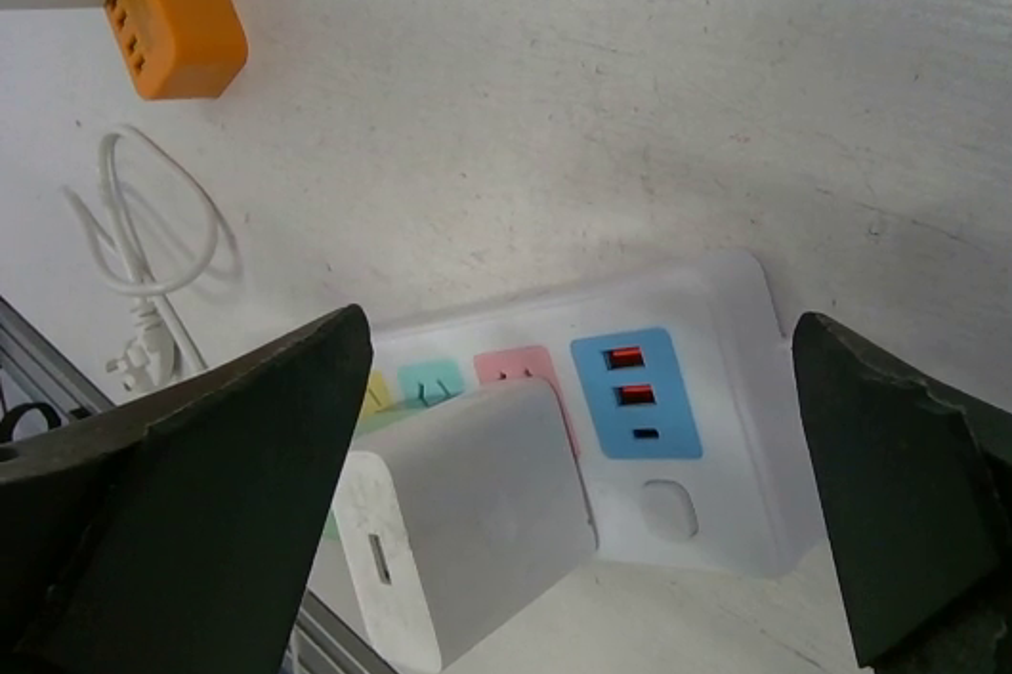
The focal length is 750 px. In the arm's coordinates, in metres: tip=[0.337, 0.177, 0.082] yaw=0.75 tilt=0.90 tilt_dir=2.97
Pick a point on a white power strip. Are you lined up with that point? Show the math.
White power strip: at (669, 367)
Going straight down, the gripper lands at: (678, 288)
Offset right in the picture ≈ -0.001 m
Offset up in the picture ≈ -0.021 m
Picture right, in the arm's axes = (cos(yaw), sin(yaw)) = (cos(0.75), sin(0.75)) = (0.732, 0.682)
Picture up, in the arm's axes = (-sin(yaw), cos(yaw)) = (-0.682, 0.732)
Move = offset right × picture right + offset up × picture up = -0.001 × (0.732, 0.682) + (-0.021) × (-0.682, 0.732) = (0.014, -0.016) m
New position = tip + move = (0.337, 0.177) + (0.014, -0.016) = (0.351, 0.161) m
Distance to move = √(0.014² + (-0.016)²) = 0.021 m
Lined up (within 0.02 m)? 0.021 ≥ 0.02, so no
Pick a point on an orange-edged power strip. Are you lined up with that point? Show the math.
Orange-edged power strip: at (172, 12)
Going straight down, the gripper lands at: (678, 288)
Offset right in the picture ≈ -0.244 m
Offset up in the picture ≈ 0.074 m
Picture right, in the arm's axes = (cos(yaw), sin(yaw)) = (cos(0.75), sin(0.75)) = (0.732, 0.682)
Picture up, in the arm's axes = (-sin(yaw), cos(yaw)) = (-0.682, 0.732)
Move = offset right × picture right + offset up × picture up = -0.244 × (0.732, 0.682) + 0.074 × (-0.682, 0.732) = (-0.229, -0.112) m
New position = tip + move = (0.337, 0.177) + (-0.229, -0.112) = (0.108, 0.065) m
Distance to move = √((-0.229)² + (-0.112)²) = 0.255 m
Lined up (within 0.02 m)? 0.255 ≥ 0.02, so no
